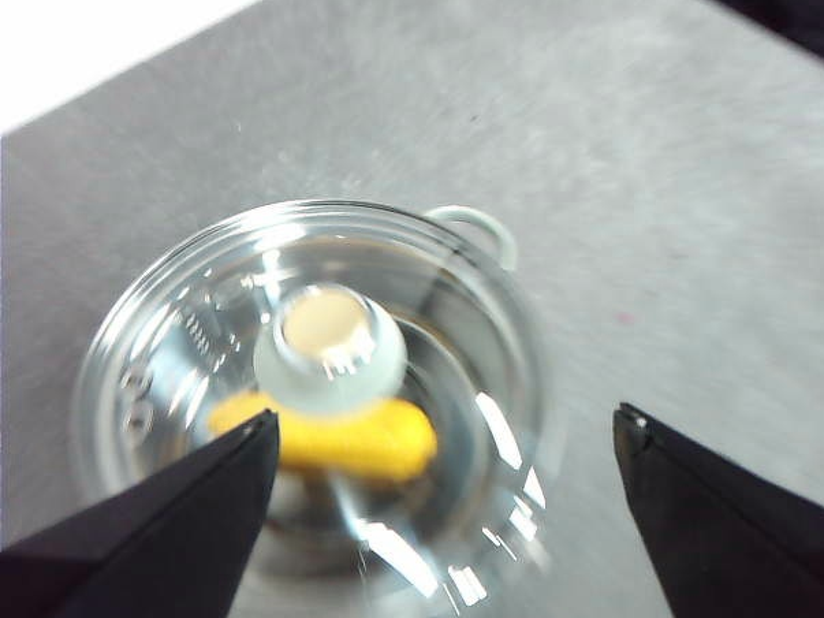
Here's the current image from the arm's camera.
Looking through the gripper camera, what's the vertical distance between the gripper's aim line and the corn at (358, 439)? down: 0.127 meters
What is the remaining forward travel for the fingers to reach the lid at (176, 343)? ~0.203 meters
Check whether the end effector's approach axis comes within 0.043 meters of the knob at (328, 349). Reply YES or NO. NO
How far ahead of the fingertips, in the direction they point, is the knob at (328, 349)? ~0.133 meters
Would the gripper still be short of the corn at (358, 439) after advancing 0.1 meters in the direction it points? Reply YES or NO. YES
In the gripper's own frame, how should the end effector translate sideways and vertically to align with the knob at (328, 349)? left: 0.052 meters and down: 0.043 meters
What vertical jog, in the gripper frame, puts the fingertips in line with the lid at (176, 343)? down: 0.072 meters
